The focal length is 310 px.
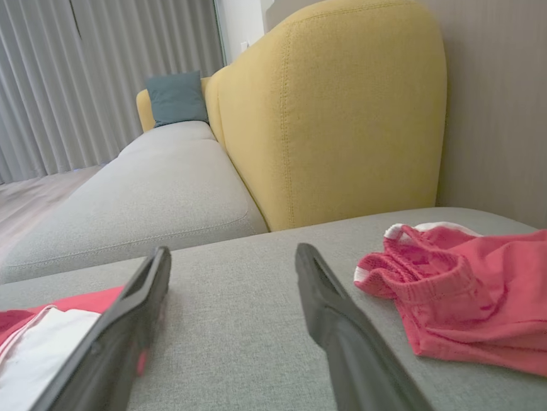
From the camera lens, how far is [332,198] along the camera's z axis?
1.840 ft

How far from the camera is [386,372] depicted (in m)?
0.065

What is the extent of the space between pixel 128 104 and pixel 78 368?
3.788 meters

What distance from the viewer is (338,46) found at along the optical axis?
49.2 centimetres

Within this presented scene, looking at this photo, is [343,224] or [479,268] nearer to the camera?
[479,268]

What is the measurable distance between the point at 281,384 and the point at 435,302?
0.384ft

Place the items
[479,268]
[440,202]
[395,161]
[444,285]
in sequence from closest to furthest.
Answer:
[444,285] < [479,268] < [395,161] < [440,202]

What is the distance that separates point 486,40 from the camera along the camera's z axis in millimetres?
505

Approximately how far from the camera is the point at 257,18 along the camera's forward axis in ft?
5.886

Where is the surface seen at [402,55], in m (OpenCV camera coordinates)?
(0.191, -0.224, 0.511)

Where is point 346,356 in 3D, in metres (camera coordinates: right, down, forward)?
(0.017, 0.035, 0.071)

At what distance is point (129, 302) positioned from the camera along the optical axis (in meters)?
0.077

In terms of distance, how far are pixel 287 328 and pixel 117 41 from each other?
3.740m

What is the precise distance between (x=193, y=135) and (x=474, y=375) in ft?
5.477

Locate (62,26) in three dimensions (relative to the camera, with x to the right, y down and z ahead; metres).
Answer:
(-2.108, -1.810, 2.929)

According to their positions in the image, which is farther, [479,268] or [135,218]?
[135,218]

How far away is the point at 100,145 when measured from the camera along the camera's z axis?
336.5cm

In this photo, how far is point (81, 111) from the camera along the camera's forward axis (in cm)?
321.0

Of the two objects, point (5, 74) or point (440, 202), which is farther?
point (5, 74)

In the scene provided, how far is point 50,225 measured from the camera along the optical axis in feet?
2.048

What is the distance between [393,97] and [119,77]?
3464 millimetres

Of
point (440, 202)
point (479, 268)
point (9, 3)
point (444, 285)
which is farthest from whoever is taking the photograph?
point (9, 3)

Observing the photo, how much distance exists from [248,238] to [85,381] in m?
0.399
